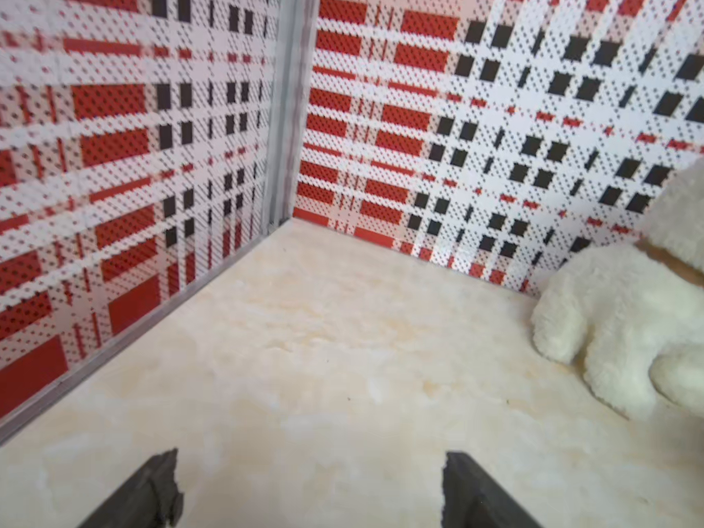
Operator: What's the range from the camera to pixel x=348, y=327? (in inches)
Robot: Close to 14.0 inches.
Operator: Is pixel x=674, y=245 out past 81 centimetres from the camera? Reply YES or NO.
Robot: NO
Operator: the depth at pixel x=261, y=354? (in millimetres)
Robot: The depth is 295 millimetres.
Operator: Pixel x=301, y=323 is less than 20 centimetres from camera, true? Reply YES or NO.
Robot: NO
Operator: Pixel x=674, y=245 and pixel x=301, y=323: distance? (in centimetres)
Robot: Estimated: 32.6 centimetres.
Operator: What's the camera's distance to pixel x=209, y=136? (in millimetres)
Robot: Maybe 380 millimetres.
